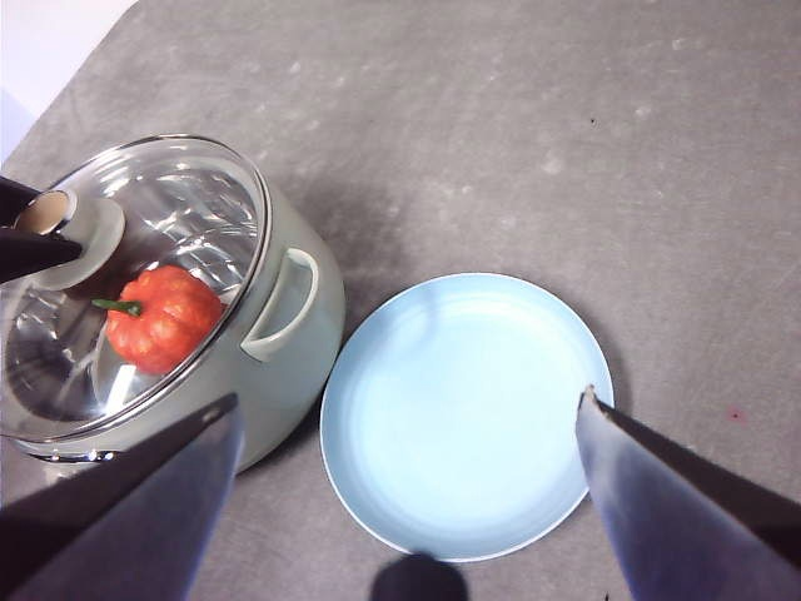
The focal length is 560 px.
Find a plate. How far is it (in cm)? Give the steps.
Position in the image: (464, 413)
Edges: (425, 550), (502, 275)
Size in pixels = √((502 - 425)² + (550 - 275)²) = 286 px
Physical size ≈ 19.3 cm
Depth = focal length · physical size / size in pixels = 560 · 19.3 / 286 = 37.8 cm
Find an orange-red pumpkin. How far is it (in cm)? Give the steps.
Position in the image: (163, 314)
Edges: (123, 359), (196, 277)
Size in pixels = √((196 - 123)² + (359 - 277)²) = 110 px
Physical size ≈ 7.6 cm
Depth = focal length · physical size / size in pixels = 560 · 7.6 / 110 = 38.7 cm
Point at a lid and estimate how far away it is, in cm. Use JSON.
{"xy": [187, 213], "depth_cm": 46.7}
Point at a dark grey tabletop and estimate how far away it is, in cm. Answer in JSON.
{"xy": [562, 150], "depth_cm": 48.6}
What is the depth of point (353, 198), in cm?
54.2
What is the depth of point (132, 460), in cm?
9.3
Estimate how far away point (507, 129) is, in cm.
52.0
